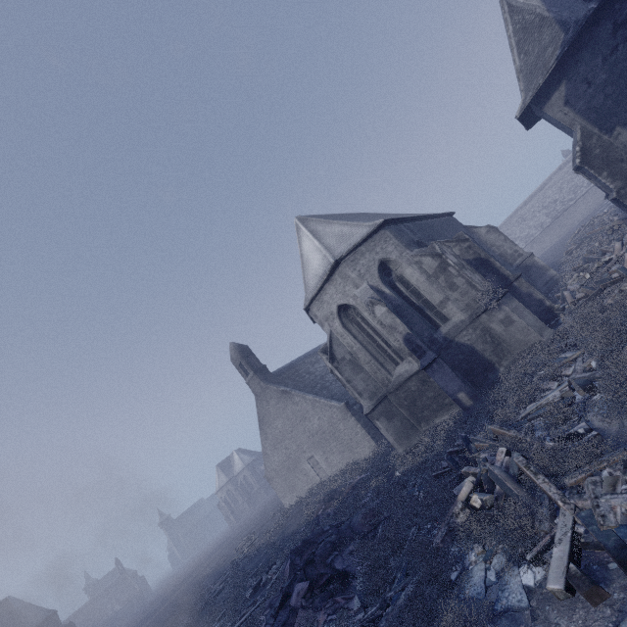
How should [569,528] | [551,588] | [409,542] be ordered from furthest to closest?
1. [409,542]
2. [569,528]
3. [551,588]

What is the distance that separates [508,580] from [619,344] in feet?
18.7

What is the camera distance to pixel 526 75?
517 inches

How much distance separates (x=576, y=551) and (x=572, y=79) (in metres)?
15.6

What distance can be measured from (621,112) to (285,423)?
2417cm

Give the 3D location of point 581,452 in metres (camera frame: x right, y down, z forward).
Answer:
(3.84, 1.99, 4.50)

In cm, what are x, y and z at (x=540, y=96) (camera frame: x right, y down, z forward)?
(938, -897, 1296)

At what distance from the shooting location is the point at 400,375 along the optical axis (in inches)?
500

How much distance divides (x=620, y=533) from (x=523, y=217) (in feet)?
224

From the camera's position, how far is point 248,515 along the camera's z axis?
58531 millimetres

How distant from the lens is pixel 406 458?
1144 centimetres

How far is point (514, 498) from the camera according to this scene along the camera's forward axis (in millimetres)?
4969

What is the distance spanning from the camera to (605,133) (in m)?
12.1

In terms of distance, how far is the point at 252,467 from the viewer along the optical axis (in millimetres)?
69062

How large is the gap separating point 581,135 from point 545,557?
50.7ft

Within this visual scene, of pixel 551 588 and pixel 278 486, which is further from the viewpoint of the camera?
pixel 278 486

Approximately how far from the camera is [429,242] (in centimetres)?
1498

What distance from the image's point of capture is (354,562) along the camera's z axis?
7312mm

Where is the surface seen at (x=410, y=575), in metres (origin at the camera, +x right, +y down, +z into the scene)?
(1.73, 4.65, 5.56)

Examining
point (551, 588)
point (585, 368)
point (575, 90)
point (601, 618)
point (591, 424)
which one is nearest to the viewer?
point (601, 618)

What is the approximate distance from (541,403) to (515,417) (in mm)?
699

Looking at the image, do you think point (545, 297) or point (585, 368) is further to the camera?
point (545, 297)

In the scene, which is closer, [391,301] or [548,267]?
[391,301]
